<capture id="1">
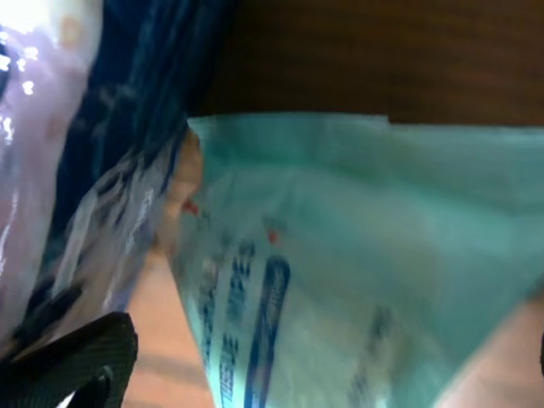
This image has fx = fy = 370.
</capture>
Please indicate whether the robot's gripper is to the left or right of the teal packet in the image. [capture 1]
left

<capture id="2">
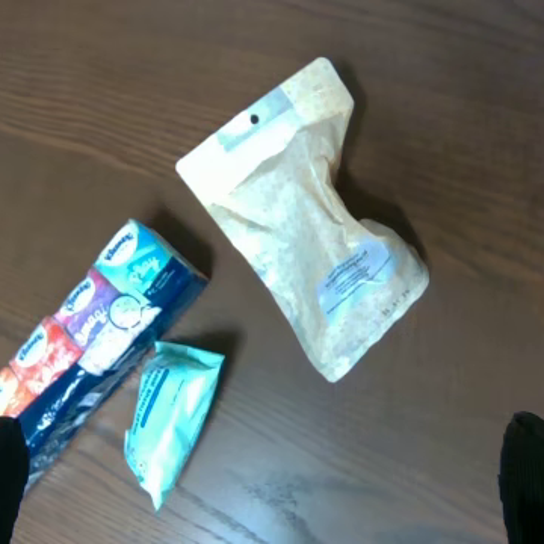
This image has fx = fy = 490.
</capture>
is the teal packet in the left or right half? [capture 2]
left

